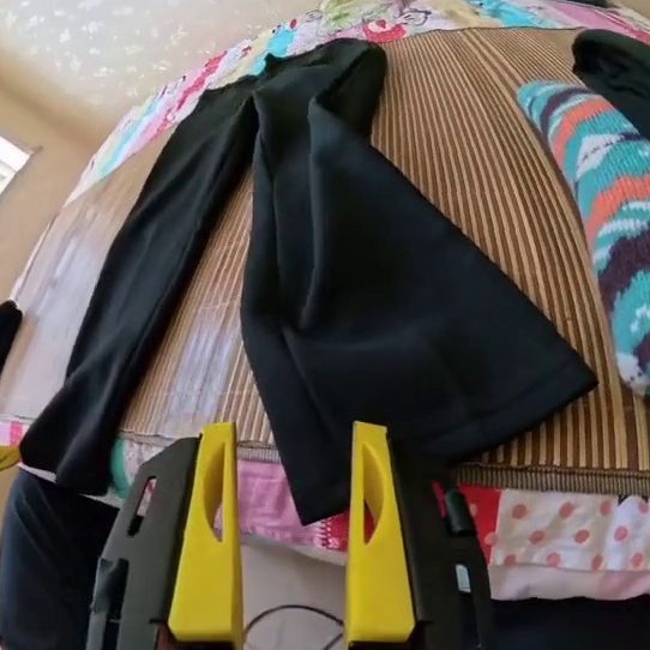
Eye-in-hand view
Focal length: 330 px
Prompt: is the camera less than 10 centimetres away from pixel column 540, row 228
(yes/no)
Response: no

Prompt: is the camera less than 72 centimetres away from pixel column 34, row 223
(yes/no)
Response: no

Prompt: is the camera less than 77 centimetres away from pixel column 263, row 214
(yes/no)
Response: yes

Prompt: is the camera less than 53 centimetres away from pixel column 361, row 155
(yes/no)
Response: yes

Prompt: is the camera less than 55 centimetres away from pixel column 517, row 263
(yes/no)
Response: yes

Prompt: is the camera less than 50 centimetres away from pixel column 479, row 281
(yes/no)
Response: yes

